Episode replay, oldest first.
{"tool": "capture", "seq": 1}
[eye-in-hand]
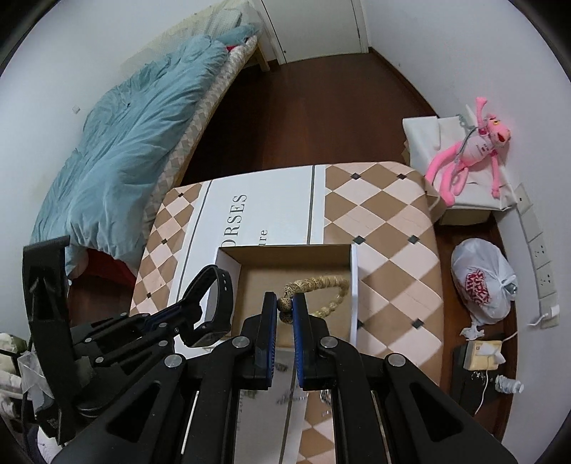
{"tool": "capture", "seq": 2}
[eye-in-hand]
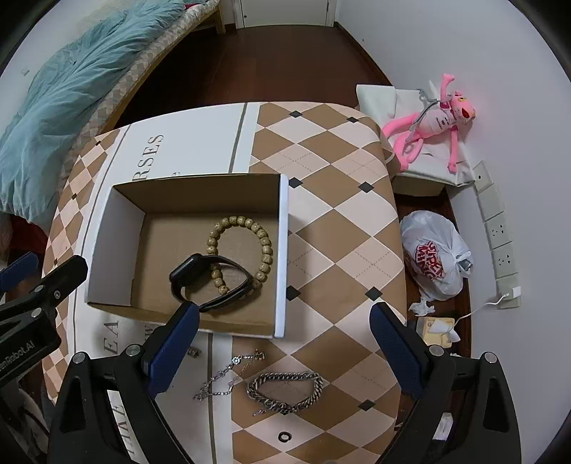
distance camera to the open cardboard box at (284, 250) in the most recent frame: 14.4 centimetres
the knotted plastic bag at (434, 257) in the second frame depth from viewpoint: 47.4 centimetres
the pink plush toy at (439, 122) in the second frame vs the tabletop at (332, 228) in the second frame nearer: the tabletop
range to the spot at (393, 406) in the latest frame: 16.4 centimetres
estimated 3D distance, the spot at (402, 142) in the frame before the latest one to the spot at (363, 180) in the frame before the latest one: 82.2 centimetres
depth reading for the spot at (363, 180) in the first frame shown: 34.6 centimetres
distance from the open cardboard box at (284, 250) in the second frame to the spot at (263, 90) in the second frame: 110.6 centimetres
